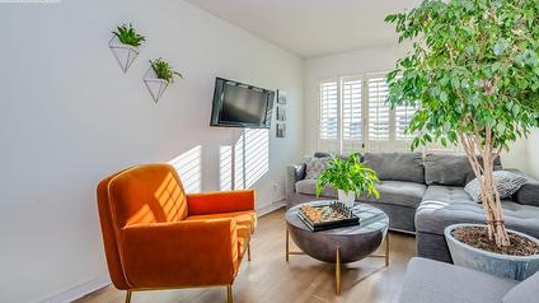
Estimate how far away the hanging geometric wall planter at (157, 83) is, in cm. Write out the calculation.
Endpoints: (143, 76), (163, 94)
True span ≈ 24.6 cm
Span in pixels = √((163 − 143)² + (94 − 76)²) = 27 px
Focal length ≈ 260 px
Depth = focal length × true span / span in pixels = 260 × 24.6 / 27 = 236.9 cm
